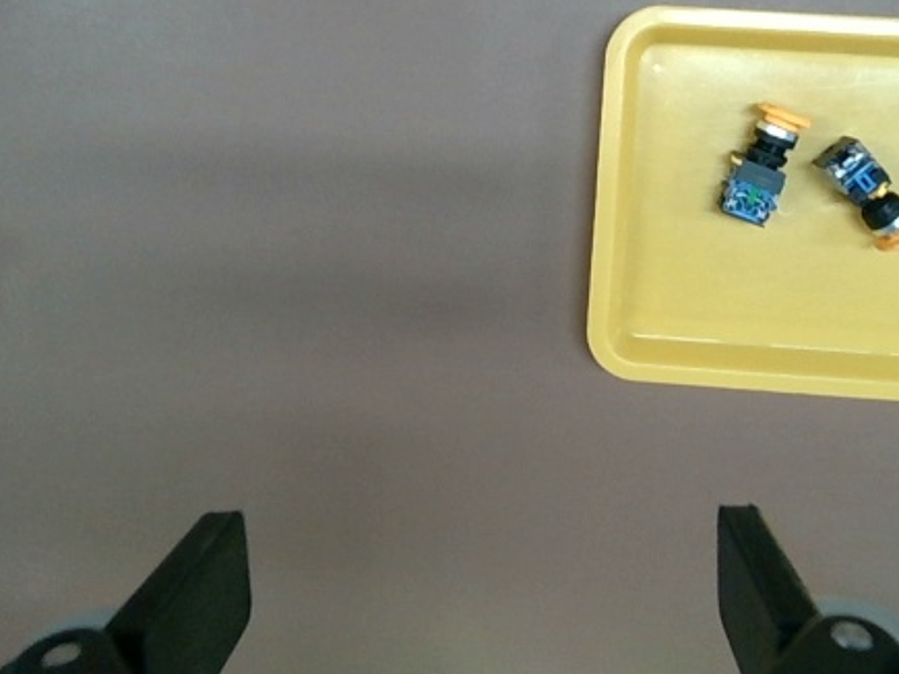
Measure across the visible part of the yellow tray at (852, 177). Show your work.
Physical size ≈ 26.0 cm
Edge pixels: (837, 393), (864, 20)
Size in the image = √((864 − 837)² + (393 − 20)²) = 374 px
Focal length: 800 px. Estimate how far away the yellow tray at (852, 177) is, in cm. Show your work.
Depth = focal length × physical size / size in the image = 800 × 26.0 / 374 = 55.6 cm
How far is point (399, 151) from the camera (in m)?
0.59
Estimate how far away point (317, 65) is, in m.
0.58
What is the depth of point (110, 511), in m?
0.67
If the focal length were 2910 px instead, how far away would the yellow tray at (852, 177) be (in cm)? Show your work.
Depth = focal length × physical size / size in the image = 2910 × 26.0 / 374 = 202.3 cm
